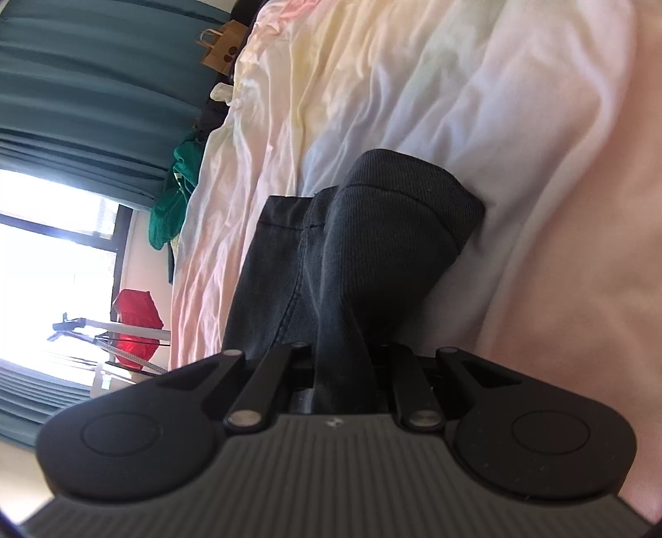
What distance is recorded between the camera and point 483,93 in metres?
0.132

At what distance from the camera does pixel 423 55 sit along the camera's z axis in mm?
185

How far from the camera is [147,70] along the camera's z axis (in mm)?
1240

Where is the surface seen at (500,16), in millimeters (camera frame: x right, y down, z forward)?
(96, -141, 122)

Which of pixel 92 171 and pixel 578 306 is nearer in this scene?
pixel 578 306

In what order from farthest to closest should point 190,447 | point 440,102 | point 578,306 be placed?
point 440,102 > point 578,306 > point 190,447

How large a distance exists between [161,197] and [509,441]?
5.332 feet

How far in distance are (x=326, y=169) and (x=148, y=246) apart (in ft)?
5.378

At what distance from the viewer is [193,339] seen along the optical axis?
0.476 metres

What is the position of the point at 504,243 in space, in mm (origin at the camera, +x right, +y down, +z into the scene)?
(66, -5, 109)

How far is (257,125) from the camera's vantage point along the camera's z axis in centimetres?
43.1

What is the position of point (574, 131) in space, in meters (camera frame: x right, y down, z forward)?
(0.092, -0.048, 0.085)

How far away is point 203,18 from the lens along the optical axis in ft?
4.367

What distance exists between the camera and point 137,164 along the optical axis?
1.322m

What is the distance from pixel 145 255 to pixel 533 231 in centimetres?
182.8

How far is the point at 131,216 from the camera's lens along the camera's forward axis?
57.49 inches

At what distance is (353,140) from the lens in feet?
0.767

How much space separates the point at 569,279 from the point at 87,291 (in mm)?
2135

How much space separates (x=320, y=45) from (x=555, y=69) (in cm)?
31.3

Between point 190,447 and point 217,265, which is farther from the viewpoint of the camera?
point 217,265

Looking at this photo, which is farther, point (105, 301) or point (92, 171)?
point (105, 301)

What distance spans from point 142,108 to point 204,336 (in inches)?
58.92

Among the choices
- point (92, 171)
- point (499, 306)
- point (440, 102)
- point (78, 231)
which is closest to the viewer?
point (499, 306)
